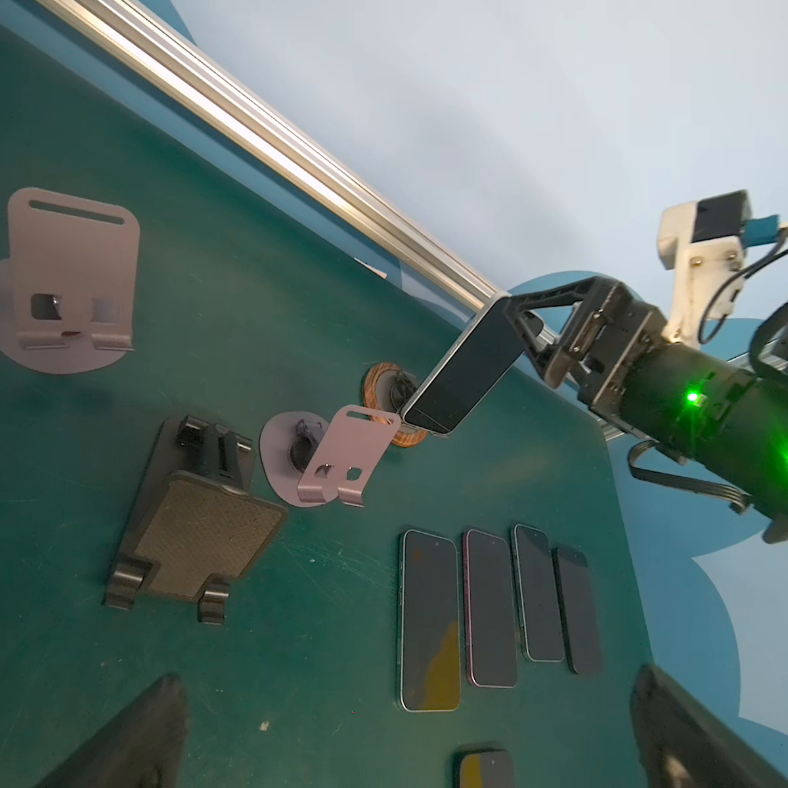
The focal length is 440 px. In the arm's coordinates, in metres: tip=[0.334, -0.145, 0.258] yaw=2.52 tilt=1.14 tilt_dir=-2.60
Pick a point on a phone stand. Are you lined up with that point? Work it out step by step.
Phone stand: at (52, 299)
Spot straight below the gripper: (127, 706)
Gap right in the image ≈ -0.104 m
Gap up in the image ≈ 0.191 m
Image right, in the arm's axes = (cos(yaw), sin(yaw)) = (cos(2.52), sin(2.52)) = (-0.813, 0.582)
Image up, in the arm's axes = (-sin(yaw), cos(yaw)) = (-0.582, -0.813)
Move = gap right * image right + gap up * image up = -0.104 * (-0.813, 0.582) + 0.191 * (-0.582, -0.813) = (-0.027, -0.216) m
Goal = tip + move = (0.334, -0.145) + (-0.027, -0.216) = (0.307, -0.361) m
Distance to move = sqrt((-0.027)^2 + (-0.216)^2) = 0.218 m
Lined up (within 0.02 m)? 0.218 >= 0.02, so no
